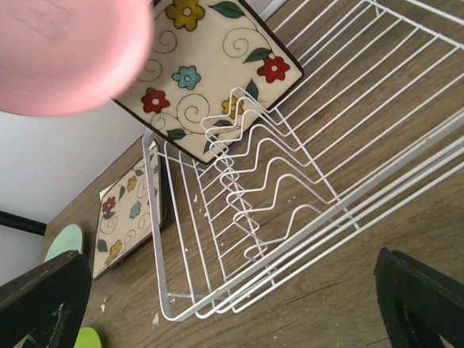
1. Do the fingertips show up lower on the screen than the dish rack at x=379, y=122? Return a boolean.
True.
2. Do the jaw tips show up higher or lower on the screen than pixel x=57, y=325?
Higher.
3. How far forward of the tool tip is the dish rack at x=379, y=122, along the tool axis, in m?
About 0.275 m.
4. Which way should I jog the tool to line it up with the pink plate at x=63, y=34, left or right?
Left.
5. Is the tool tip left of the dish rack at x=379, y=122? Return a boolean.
True
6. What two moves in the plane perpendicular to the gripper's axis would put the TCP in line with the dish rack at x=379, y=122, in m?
Right: 0.173 m, down: 0.043 m.
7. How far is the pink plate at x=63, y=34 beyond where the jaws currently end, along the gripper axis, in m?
About 0.255 m.
